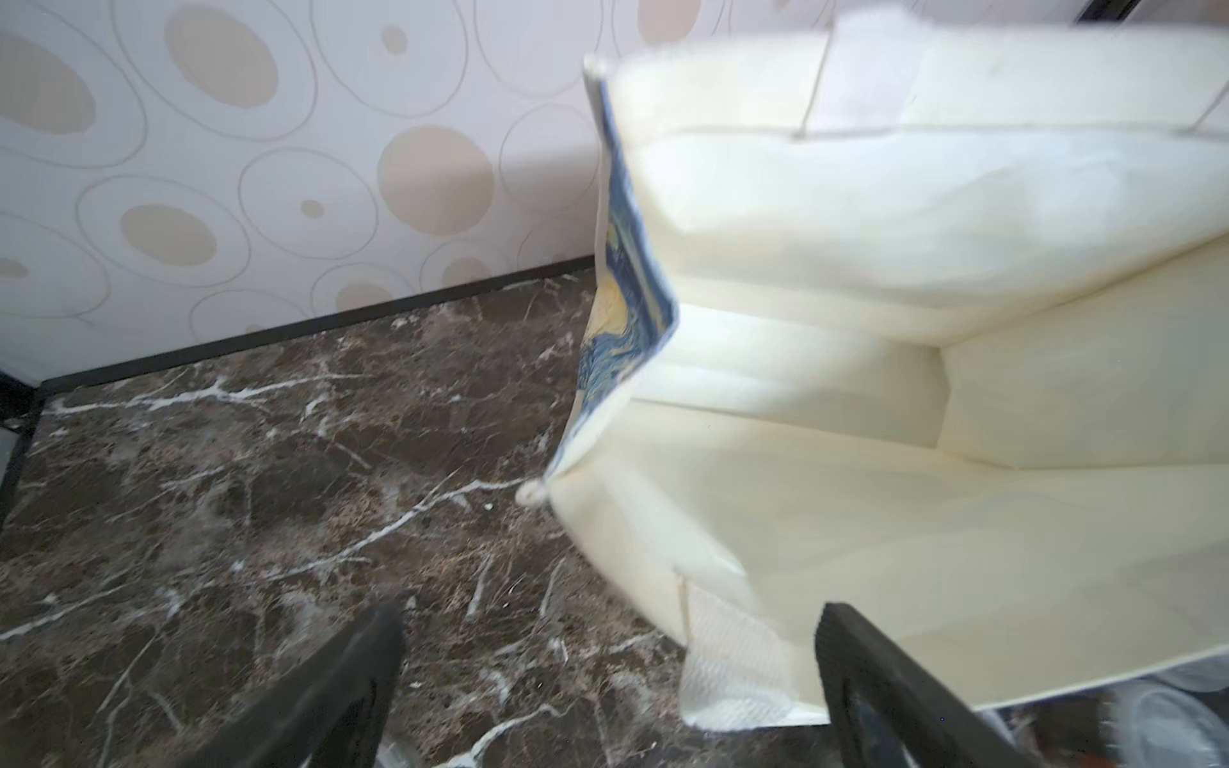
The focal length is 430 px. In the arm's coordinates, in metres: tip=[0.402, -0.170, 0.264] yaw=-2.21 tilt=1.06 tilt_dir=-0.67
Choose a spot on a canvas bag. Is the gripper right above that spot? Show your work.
Canvas bag: pixel (1013, 201)
Spot straight below the gripper: (595, 669)
Error right in the picture ≈ 0.179 m
Error up in the picture ≈ 0.156 m
Picture right, in the arm's axes = (cos(yaw), sin(yaw)) = (cos(-2.21), sin(-2.21)) = (-0.597, -0.803)
Picture up, in the arm's axes = (-sin(yaw), cos(yaw)) = (0.803, -0.597)
Move = error right × picture right + error up × picture up = 0.179 × (-0.597, -0.803) + 0.156 × (0.803, -0.597) = (0.018, -0.237) m
Goal = tip + move = (0.402, -0.170) + (0.018, -0.237) = (0.420, -0.407) m
Length of the move = √(0.018² + (-0.237)²) = 0.238 m
Lined up (within 0.02 m)? 0.238 ≥ 0.02, so no
